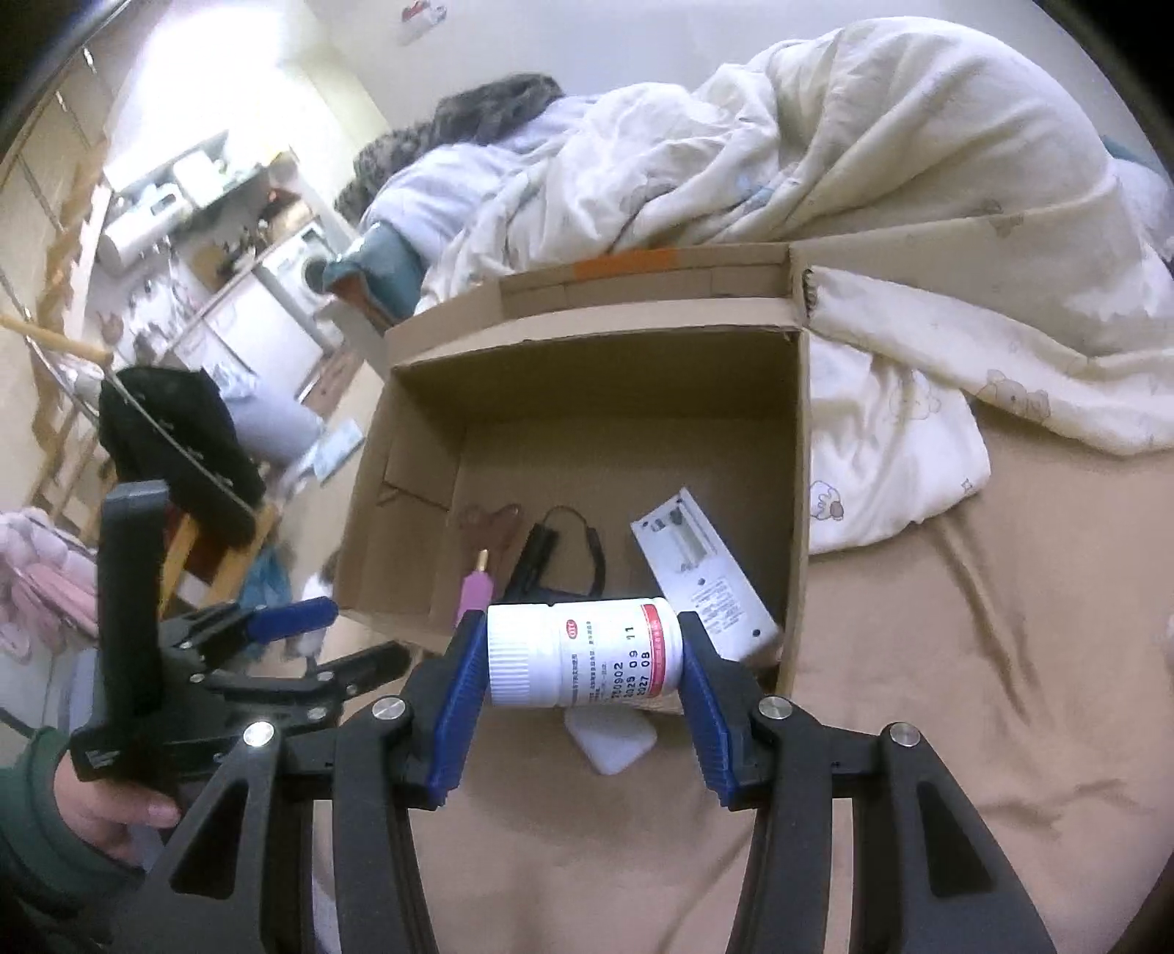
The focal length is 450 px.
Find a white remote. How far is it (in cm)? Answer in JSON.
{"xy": [701, 573], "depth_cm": 24.1}
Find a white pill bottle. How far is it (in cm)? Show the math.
Location: (584, 654)
Opposite edges: (582, 601), (587, 704)
Size in pixels = √((587 - 582)² + (704 - 601)²) = 103 px
Physical size ≈ 2.7 cm
Depth = focal length × physical size / size in pixels = 450 × 2.7 / 103 = 11.8 cm
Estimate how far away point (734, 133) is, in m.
0.309
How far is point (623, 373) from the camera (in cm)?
27.3
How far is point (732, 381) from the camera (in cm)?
25.4
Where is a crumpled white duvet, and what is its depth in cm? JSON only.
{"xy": [844, 169], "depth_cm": 25.0}
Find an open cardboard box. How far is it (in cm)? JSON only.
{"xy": [588, 382], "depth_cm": 29.1}
